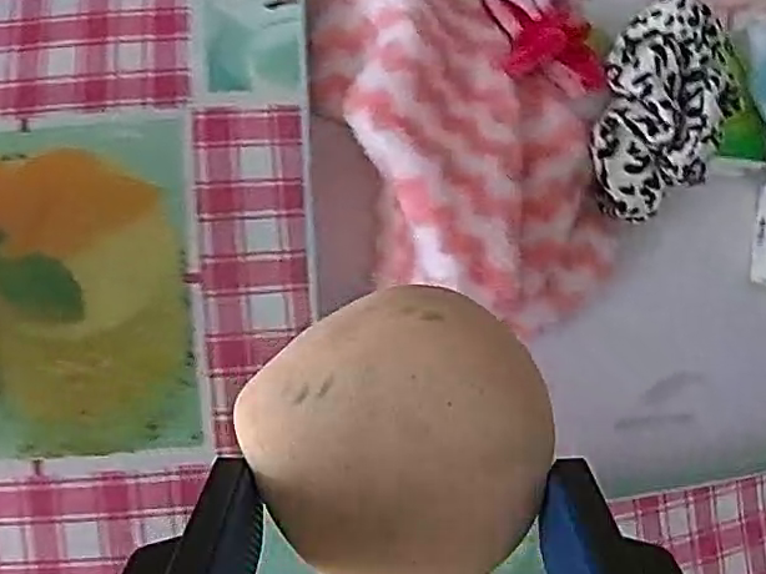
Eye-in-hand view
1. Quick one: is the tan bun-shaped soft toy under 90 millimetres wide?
Yep
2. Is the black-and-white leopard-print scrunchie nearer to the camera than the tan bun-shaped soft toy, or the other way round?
The tan bun-shaped soft toy
